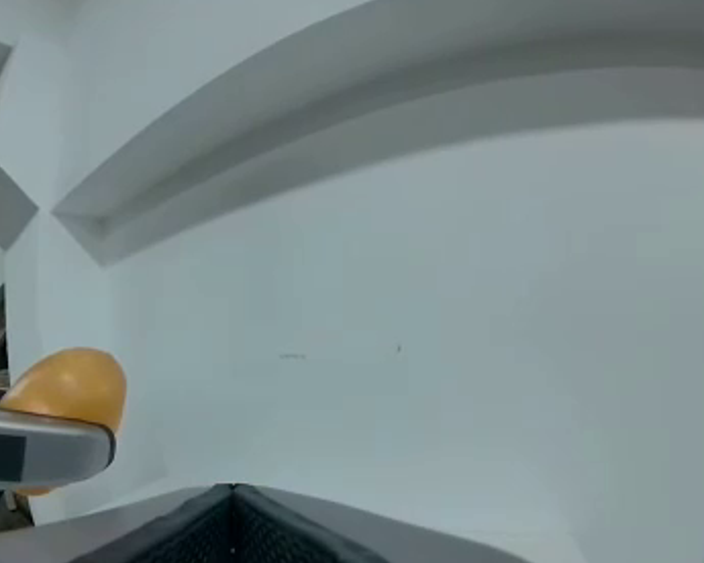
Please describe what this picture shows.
The picture shows a mostly blank pale surface with a curved grey recess across the top, a rounded orange object beside a silver-grey part at the left edge, and a dark textured item at the bottom.
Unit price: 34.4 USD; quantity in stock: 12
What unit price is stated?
34.4 USD
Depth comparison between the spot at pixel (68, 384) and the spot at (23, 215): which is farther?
The spot at (23, 215) is farther.
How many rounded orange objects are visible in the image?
One
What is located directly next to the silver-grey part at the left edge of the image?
A rounded orange object
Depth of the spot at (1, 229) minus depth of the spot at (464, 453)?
The spot at (1, 229) sits 155 millimeters further back.
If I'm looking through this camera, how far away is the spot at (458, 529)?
Roughly 388 millimeters.
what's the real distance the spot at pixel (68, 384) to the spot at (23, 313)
Estimated: 855 millimeters.
